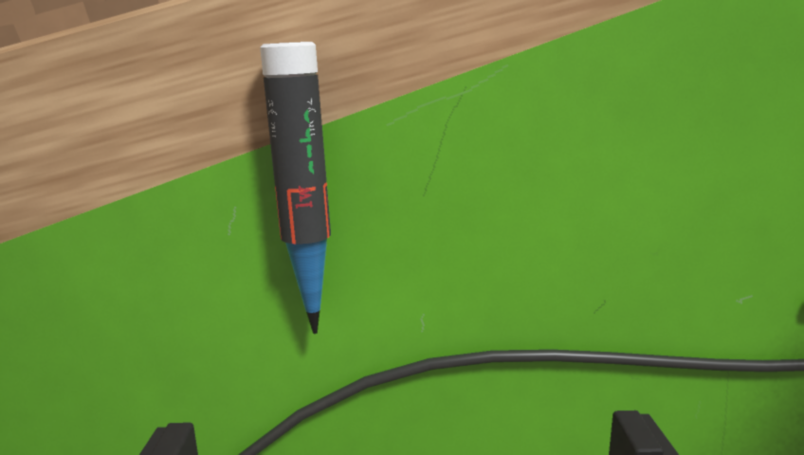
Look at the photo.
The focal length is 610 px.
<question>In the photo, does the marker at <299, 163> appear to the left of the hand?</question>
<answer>yes</answer>
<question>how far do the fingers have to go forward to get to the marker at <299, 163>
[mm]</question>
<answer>Around 67 millimeters forward.</answer>
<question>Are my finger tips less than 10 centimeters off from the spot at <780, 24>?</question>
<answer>no</answer>
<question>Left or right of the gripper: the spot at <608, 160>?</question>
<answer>My answer: right.</answer>
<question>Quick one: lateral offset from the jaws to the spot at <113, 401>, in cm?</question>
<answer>Looks like 11.9 centimeters to the left.</answer>
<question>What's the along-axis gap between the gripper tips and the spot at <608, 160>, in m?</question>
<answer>About 0.086 meters along the axis.</answer>
